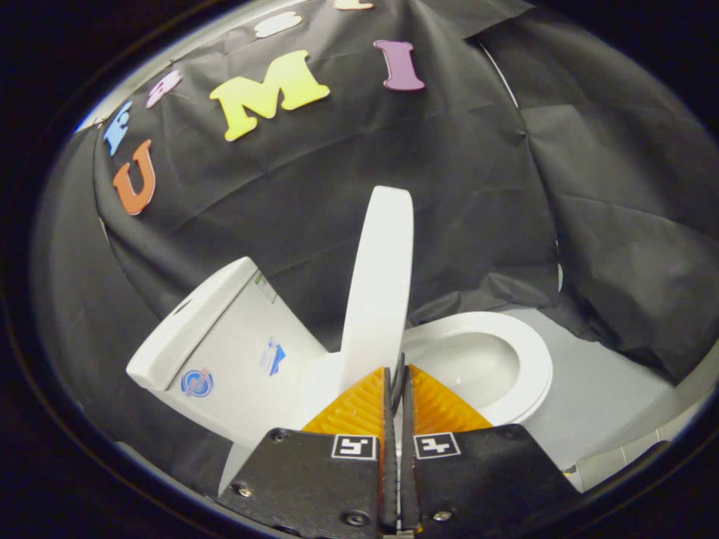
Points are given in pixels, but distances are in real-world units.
Query: I'd like to know the distance between the point at (415, 168) and the point at (204, 208). Round it. Spell it out.
Result: Eighty-one centimetres
Query: Less than 200 centimetres from the camera: is that where the point at (204, 208) is?
Result: Yep
Query: What's the range from the camera to the point at (558, 294)? Round it. Spell it out.
Result: Eighty centimetres
Query: Straight-line distance, the point at (558, 294) to the point at (523, 164)? Round it. Spell it out.
Result: Sixty-six centimetres
Query: Please tell me the depth of the point at (523, 164) as seen from the camera. Round it. Spell it out.
Result: Sixty-four centimetres
Query: Is the point at (249, 414) farther from the camera than the point at (551, 347)?
Result: Nope
Query: The point at (415, 168) — depth? Round it. Spell it out.
Result: Seventy-seven centimetres
